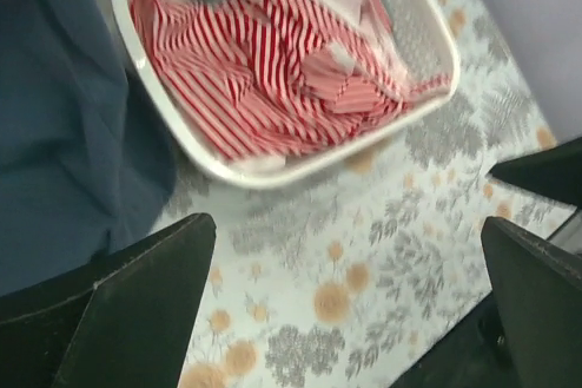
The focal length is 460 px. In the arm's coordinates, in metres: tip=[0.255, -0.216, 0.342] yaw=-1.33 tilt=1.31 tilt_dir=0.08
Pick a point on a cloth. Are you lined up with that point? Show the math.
Cloth: at (79, 164)
Where the gripper would land, going straight down: (160, 306)
Error right in the picture ≈ -0.084 m
Error up in the picture ≈ 0.080 m
Picture right, in the arm's axes = (cos(yaw), sin(yaw)) = (cos(-1.33), sin(-1.33)) = (0.238, -0.971)
Picture up, in the arm's axes = (-sin(yaw), cos(yaw)) = (0.971, 0.238)
Move = error right × picture right + error up × picture up = -0.084 × (0.238, -0.971) + 0.080 × (0.971, 0.238) = (0.058, 0.101) m
Target = tip + move = (0.255, -0.216) + (0.058, 0.101) = (0.313, -0.115) m
Distance to move = √(0.058² + 0.101²) = 0.116 m
Lined up (within 0.02 m)? 0.116 ≥ 0.02, so no
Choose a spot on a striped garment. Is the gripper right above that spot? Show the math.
Striped garment: at (283, 70)
Where the gripper would land, going straight down: (160, 306)
Error right in the picture ≈ 0.069 m
Error up in the picture ≈ 0.226 m
Picture right, in the arm's axes = (cos(yaw), sin(yaw)) = (cos(-1.33), sin(-1.33)) = (0.238, -0.971)
Picture up, in the arm's axes = (-sin(yaw), cos(yaw)) = (0.971, 0.238)
Move = error right × picture right + error up × picture up = 0.069 × (0.238, -0.971) + 0.226 × (0.971, 0.238) = (0.236, -0.013) m
Target = tip + move = (0.255, -0.216) + (0.236, -0.013) = (0.491, -0.229) m
Distance to move = √(0.236² + (-0.013)²) = 0.236 m
Lined up (within 0.02 m)? 0.236 ≥ 0.02, so no
